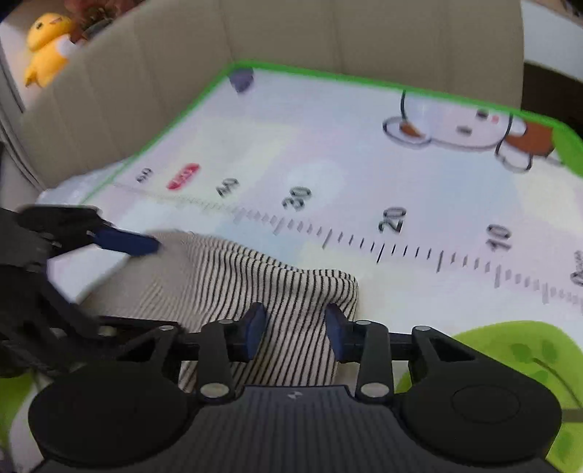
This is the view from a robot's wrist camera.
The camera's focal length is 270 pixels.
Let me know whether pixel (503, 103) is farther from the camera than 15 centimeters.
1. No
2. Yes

2

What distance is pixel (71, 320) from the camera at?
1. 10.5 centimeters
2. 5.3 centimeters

1

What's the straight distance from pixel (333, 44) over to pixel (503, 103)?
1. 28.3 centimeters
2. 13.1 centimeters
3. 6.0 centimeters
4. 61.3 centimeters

1

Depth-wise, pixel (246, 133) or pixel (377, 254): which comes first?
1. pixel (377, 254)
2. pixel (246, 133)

1

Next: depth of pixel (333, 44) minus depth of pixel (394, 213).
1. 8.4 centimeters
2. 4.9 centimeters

1

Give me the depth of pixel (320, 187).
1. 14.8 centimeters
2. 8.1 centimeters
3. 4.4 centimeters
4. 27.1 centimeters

4

